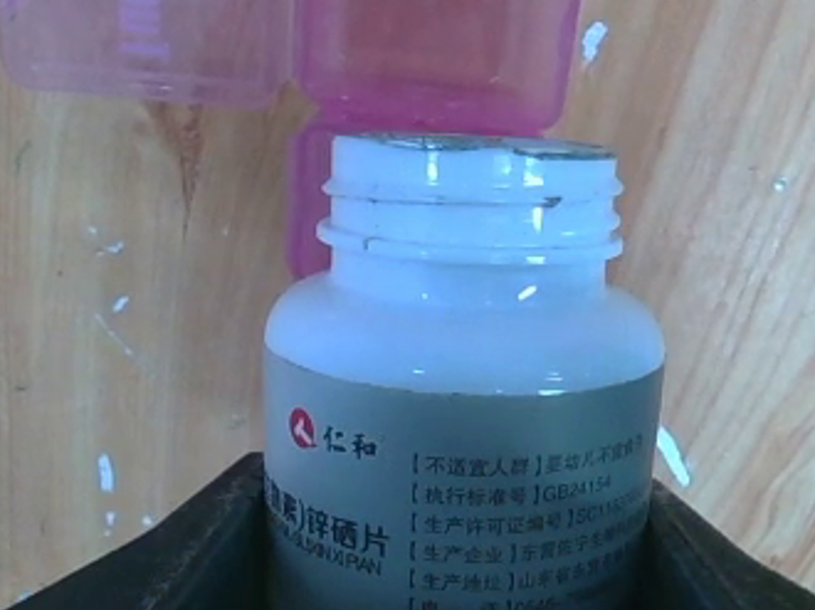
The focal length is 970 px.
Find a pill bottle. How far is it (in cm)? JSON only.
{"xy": [463, 384], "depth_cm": 10.1}
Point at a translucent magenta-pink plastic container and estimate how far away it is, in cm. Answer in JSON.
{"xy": [408, 20], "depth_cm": 15.2}
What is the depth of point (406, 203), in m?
0.104
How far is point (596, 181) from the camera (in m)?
0.106
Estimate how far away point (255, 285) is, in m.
0.176
